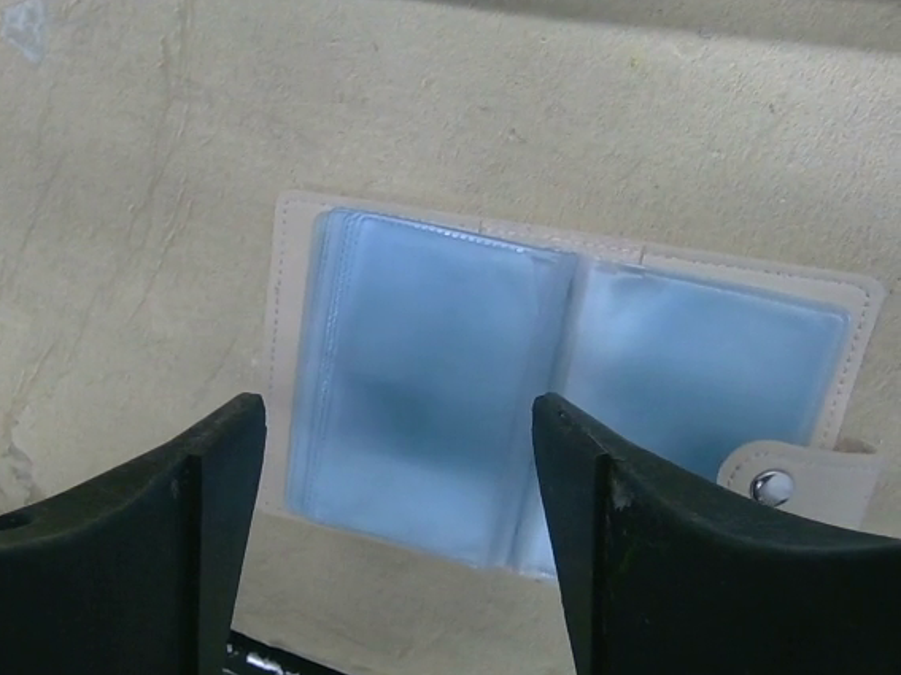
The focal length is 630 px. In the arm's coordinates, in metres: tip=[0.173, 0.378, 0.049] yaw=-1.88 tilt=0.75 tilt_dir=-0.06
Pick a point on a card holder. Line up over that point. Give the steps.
Card holder: at (520, 381)
Going straight down, the gripper lands at: (426, 375)
Offset right in the image ≈ 0.027 m
Offset up in the image ≈ -0.001 m
Image right, in the arm's axes = (cos(yaw), sin(yaw)) = (cos(-1.88), sin(-1.88)) = (-0.304, -0.953)
Image up, in the arm's axes = (-sin(yaw), cos(yaw)) = (0.953, -0.304)
Move = offset right × image right + offset up × image up = 0.027 × (-0.304, -0.953) + (-0.001) × (0.953, -0.304) = (-0.009, -0.025) m
Goal = tip + move = (0.173, 0.378) + (-0.009, -0.025) = (0.164, 0.353) m
Distance to move = √((-0.009)² + (-0.025)²) = 0.027 m
Lined up before the move (within 0.02 m)? 0.027 ≥ 0.02, so no
